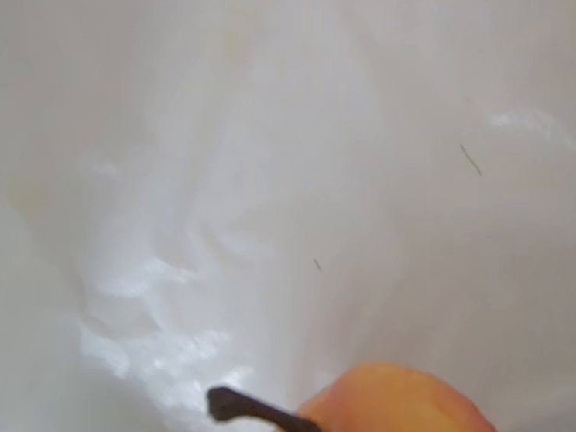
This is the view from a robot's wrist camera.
Query: i need the depth for the surface at (220, 361)
Use inches.
Result: 6.0 inches
Query: Give the depth of the surface at (227, 238) relative to the camera. Use inches.
Result: 6.1 inches
Query: What's the depth to the surface at (183, 322) (inches)?
Result: 6.1 inches
Query: What's the range from the camera to the surface at (38, 422) (inches)?
Result: 6.3 inches
Query: How far into the scene is the surface at (190, 325), counting from the camera (inches)?
Result: 6.1 inches
Query: What's the spatial distance between the surface at (159, 398) and the surface at (227, 238) (inches)?
Result: 1.8 inches
